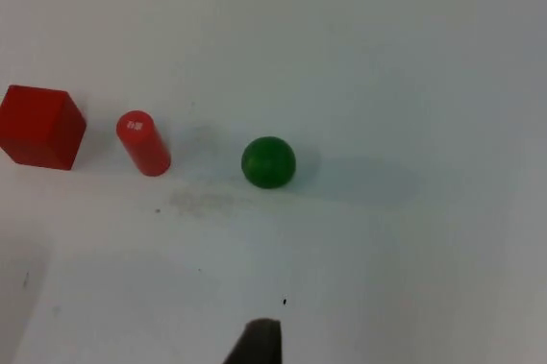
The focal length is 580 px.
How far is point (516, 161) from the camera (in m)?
0.502
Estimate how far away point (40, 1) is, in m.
0.586
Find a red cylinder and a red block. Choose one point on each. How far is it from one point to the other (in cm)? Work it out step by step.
Red cylinder: pixel (137, 133), depth ≈ 44.9 cm
Red block: pixel (41, 121), depth ≈ 46.5 cm
Offset across the image ≈ 8.0 cm
Depth offset = 46.5 − 44.9 = 1.6 cm
Total distance = √(offset across the image² + depth offset²) = √(8.0² + 1.6²) = 8.2 cm
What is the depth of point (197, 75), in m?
0.546
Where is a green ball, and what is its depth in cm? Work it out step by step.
Pixel: (267, 159)
Opposite edges: (241, 162), (295, 162)
Size in the image = 295 − 241 = 54 px
Actual size ≈ 4.3 cm
Distance from the camera = focal length × actual size ÷ size in the image = 580 × 4.3 ÷ 54 = 46.2 cm
